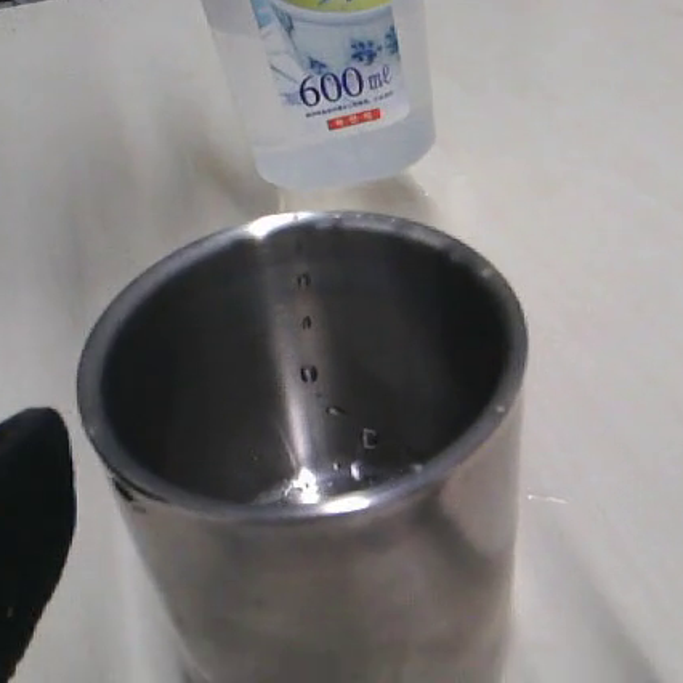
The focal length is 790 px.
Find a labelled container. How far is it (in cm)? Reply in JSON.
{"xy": [327, 58], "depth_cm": 22.7}
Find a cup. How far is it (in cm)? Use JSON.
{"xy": [305, 460], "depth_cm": 18.3}
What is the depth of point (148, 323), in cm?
14.1
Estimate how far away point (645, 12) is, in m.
0.447
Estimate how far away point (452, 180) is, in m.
0.320
